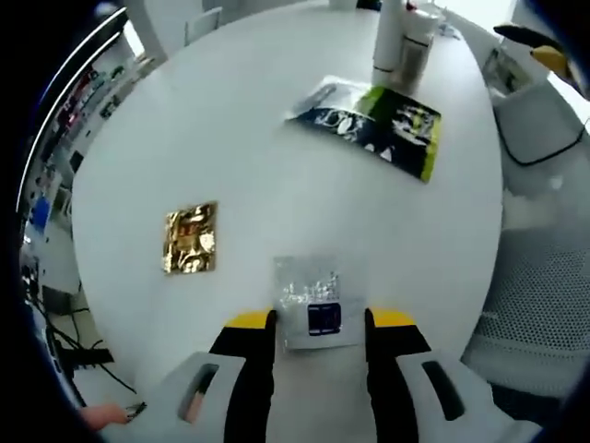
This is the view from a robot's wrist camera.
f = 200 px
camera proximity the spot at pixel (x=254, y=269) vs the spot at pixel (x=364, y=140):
The spot at pixel (x=254, y=269).
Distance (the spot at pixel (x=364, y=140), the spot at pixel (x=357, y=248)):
9.9 centimetres.
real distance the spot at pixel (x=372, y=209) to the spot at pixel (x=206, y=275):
14.6 centimetres.
